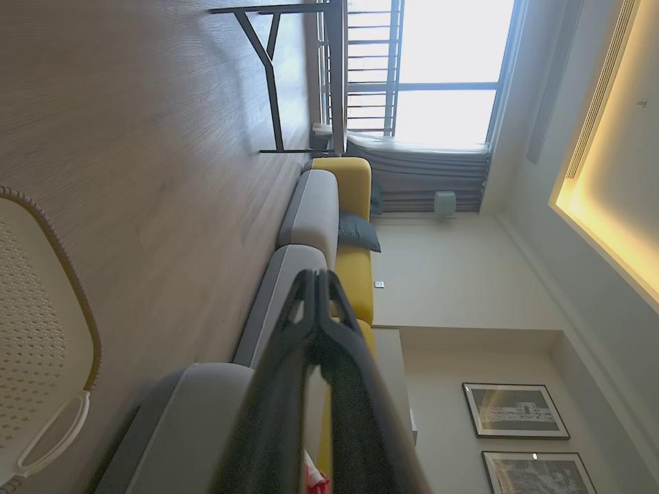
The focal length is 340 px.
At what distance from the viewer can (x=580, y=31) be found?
2.590m

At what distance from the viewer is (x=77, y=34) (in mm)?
585

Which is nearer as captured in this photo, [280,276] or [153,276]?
[153,276]

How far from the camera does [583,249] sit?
2.561 m

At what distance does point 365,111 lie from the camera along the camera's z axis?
12.381 ft

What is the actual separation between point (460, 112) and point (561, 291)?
2144mm

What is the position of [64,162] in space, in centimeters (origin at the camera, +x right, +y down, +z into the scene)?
(-47.5, -15.0, 57.3)

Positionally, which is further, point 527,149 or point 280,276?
point 527,149

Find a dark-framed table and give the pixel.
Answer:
(301,76)

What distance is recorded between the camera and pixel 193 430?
656 mm

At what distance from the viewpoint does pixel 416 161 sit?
373.9 cm

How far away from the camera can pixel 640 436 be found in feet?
6.082

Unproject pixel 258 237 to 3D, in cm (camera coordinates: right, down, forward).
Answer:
(-37.8, -5.1, 174.6)

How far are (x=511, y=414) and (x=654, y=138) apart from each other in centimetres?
198.4

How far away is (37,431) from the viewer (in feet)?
1.271

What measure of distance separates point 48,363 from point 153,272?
421 millimetres

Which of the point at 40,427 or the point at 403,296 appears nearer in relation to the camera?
the point at 40,427

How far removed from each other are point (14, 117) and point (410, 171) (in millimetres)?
3666
